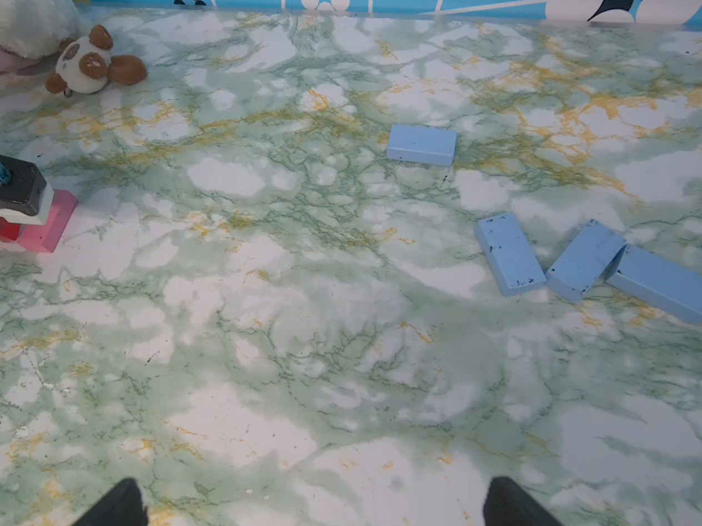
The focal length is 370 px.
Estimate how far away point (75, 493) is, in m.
0.267
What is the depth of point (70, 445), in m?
0.281
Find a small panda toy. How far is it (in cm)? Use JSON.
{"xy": [82, 73], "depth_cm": 42.3}
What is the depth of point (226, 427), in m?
0.274
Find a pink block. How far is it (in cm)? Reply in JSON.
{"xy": [38, 239], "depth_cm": 34.6}
